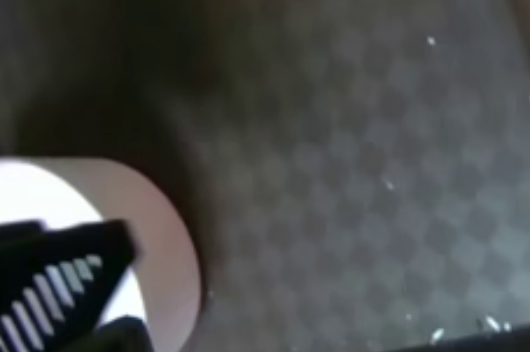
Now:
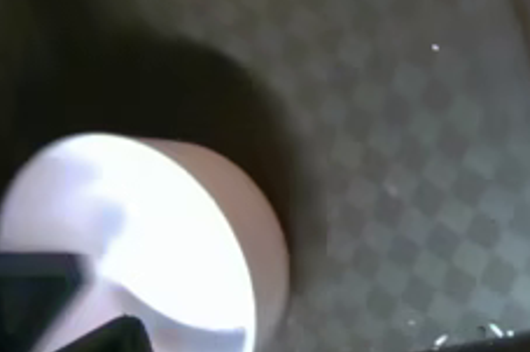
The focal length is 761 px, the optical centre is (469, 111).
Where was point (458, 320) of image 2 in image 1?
[456, 313]
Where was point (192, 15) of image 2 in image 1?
[190, 6]
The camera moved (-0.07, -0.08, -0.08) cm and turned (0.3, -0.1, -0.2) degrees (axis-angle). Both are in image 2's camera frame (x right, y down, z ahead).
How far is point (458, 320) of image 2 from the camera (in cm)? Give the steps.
Same point in image 1: (456, 313)
Lens distortion: small
Without the rotation = (456, 313) rotated by (-0.3, 0.1, 0.2) degrees = (457, 317)
Disparity in y = 317 - 320 = -3 px, too small to triangulate
Depth ~ 28.9 cm
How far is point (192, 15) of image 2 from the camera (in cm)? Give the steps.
Same point in image 1: (190, 6)
Lens distortion: small
Without the rotation = (190, 6) rotated by (-0.3, 0.1, 0.2) degrees = (192, 9)
Disparity in y = 9 - 15 = -6 px, too small to triangulate
Depth ~ 31.2 cm
